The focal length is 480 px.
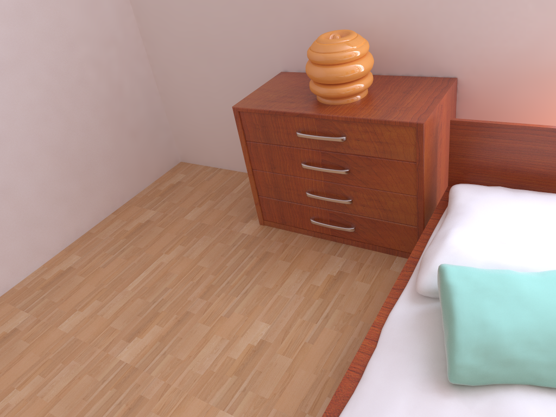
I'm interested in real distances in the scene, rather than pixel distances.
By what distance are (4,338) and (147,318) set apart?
0.61 meters

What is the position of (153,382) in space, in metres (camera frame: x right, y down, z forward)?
(-0.43, 0.61, 1.69)

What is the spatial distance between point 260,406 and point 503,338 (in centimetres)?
79

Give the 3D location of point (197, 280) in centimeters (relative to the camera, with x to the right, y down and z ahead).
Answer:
(-35, 32, 210)

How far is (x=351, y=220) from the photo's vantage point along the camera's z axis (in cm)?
204

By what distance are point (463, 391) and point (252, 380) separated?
2.43 feet

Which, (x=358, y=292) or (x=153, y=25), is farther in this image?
(x=153, y=25)

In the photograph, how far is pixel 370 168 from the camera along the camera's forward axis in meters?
1.84

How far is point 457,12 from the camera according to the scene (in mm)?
1751

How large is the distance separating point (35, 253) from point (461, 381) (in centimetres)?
204

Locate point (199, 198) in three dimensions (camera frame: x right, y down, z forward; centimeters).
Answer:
(-43, -5, 267)

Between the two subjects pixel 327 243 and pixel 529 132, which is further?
pixel 327 243

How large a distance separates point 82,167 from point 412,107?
66.4 inches

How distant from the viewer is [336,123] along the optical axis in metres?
1.80

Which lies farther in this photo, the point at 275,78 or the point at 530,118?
the point at 275,78

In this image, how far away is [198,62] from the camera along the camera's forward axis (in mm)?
2541

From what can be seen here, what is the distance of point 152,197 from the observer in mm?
2768

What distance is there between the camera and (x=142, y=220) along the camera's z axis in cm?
259

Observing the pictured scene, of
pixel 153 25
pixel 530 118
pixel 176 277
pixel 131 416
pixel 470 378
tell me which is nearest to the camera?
pixel 470 378

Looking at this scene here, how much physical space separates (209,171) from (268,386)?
1.60 metres

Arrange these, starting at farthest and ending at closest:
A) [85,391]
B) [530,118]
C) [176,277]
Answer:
1. [176,277]
2. [530,118]
3. [85,391]

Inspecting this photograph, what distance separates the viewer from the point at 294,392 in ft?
5.11

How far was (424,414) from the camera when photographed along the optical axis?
109 cm
